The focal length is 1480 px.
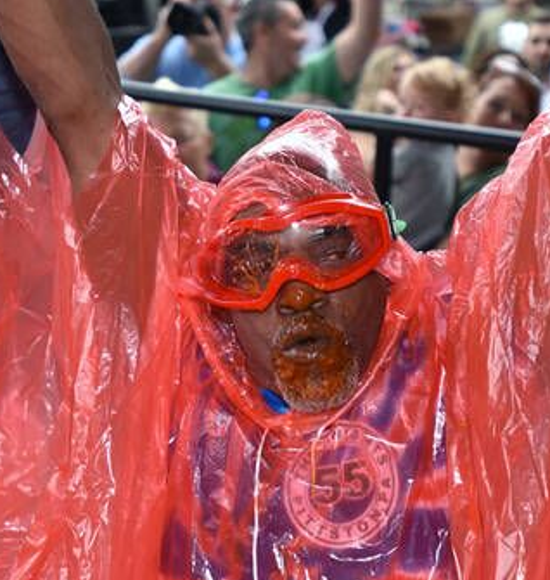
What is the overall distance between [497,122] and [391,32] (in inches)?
222

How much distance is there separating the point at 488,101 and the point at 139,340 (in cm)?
299

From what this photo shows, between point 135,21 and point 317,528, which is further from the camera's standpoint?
point 135,21

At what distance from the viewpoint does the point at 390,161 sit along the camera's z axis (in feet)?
12.4

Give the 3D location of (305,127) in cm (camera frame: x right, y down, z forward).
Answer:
(4, -22, 200)

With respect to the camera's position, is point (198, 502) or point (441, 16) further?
point (441, 16)

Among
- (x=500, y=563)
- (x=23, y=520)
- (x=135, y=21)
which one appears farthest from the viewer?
(x=135, y=21)

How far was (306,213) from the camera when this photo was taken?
1.82 meters

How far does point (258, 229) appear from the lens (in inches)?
72.2

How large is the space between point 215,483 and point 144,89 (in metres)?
2.12

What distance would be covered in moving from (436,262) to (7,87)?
2.22ft

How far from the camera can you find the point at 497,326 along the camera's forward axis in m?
1.77

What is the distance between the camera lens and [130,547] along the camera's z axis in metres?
1.83

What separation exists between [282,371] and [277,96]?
3.65m

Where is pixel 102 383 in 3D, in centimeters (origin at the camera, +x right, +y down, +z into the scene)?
(-22, 12, 191)

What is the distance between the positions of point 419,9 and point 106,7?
5.24 m

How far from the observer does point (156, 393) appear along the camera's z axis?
1.88 metres

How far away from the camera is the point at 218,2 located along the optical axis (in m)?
7.55

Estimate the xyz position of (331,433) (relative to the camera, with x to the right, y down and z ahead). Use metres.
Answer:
(0.07, 0.18, 1.82)

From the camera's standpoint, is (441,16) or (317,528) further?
(441,16)

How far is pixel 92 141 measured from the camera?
1.88 metres

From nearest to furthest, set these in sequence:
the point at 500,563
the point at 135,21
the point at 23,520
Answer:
the point at 500,563 < the point at 23,520 < the point at 135,21

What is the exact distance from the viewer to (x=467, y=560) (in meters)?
1.74
